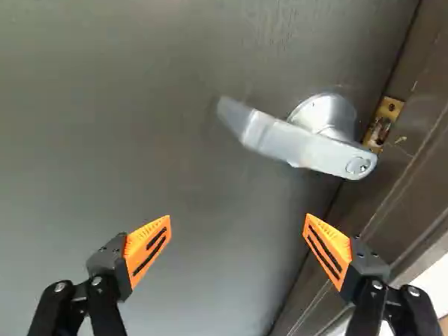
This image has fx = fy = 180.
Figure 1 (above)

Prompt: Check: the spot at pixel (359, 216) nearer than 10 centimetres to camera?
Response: Nope.

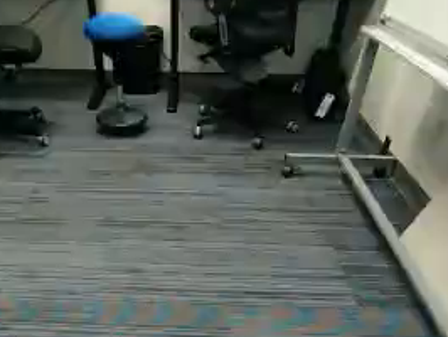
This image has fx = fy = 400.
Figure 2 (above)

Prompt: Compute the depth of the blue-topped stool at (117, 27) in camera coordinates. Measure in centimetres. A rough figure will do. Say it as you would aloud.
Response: Two hundred twenty-five centimetres.

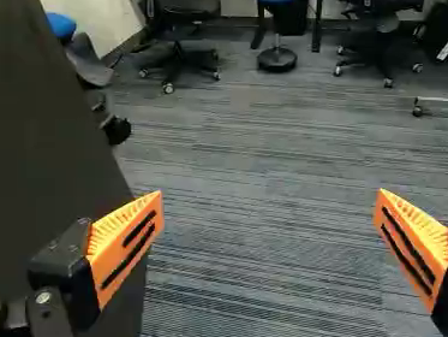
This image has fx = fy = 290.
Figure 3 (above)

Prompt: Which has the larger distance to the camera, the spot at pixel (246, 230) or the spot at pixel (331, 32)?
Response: The spot at pixel (331, 32).

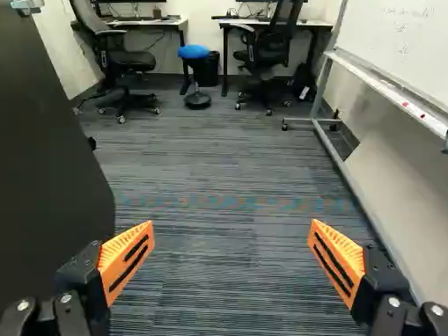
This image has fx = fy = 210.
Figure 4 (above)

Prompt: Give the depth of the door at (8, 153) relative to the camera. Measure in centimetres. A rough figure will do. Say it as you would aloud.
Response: Fifty centimetres.

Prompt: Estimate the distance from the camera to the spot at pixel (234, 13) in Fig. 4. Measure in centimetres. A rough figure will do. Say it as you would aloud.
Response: Two hundred seventy-one centimetres.

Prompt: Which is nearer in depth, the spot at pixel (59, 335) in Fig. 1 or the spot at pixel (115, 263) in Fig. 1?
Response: The spot at pixel (59, 335) in Fig. 1.

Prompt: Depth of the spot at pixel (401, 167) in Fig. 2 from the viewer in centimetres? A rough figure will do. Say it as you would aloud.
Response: Two hundred fifteen centimetres.

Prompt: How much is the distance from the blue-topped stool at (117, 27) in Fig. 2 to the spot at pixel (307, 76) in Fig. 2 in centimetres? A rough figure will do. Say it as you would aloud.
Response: One hundred forty-eight centimetres.

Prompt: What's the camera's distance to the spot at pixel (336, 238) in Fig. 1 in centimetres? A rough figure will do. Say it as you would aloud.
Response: Thirteen centimetres.

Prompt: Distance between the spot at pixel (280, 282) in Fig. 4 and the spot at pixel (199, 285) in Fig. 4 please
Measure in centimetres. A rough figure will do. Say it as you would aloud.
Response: Thirty-eight centimetres.

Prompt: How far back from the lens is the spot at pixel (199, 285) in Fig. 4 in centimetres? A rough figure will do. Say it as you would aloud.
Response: Ninety-five centimetres.

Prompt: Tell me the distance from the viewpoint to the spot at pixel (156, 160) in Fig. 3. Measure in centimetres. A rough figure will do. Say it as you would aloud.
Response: One hundred fifty-seven centimetres.

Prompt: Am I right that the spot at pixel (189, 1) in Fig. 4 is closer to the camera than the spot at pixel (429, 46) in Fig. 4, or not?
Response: Nope.

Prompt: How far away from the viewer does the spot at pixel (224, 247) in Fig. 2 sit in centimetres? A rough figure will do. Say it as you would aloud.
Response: One hundred sixty-two centimetres.

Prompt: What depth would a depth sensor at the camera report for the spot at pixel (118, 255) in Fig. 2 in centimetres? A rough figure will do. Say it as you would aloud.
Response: One hundred fifty-two centimetres.

